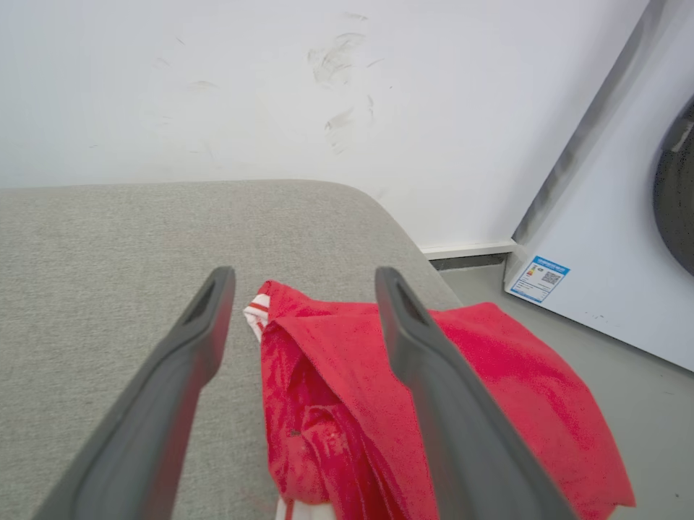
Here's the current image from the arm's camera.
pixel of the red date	can't see any red date
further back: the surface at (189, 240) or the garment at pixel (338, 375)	the surface at (189, 240)
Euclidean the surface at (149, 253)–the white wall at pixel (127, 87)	30.3 centimetres
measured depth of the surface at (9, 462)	14.5 centimetres
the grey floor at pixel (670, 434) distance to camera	79.4 centimetres
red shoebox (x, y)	not in the image
